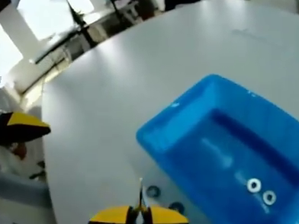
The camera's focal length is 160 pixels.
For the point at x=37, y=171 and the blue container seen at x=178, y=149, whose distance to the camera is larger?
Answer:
The point at x=37, y=171.
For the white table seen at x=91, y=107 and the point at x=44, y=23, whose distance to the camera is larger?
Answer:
The point at x=44, y=23.
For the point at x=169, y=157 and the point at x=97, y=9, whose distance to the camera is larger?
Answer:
The point at x=97, y=9.
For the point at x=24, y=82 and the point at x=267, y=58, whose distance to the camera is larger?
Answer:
The point at x=24, y=82.
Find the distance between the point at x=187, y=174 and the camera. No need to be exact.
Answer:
About 16cm.
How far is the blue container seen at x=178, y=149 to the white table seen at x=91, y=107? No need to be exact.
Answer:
About 21cm.
